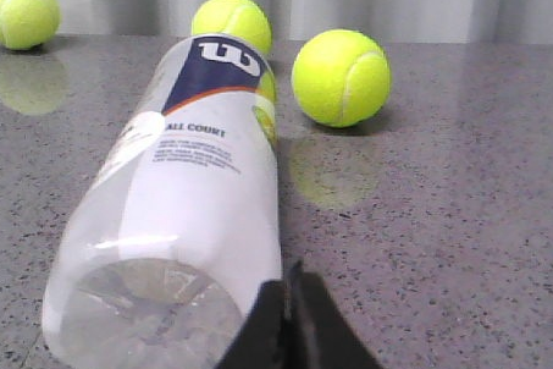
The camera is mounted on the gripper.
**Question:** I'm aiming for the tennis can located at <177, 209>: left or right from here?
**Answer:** left

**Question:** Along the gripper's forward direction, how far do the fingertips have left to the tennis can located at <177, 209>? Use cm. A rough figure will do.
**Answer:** 7cm

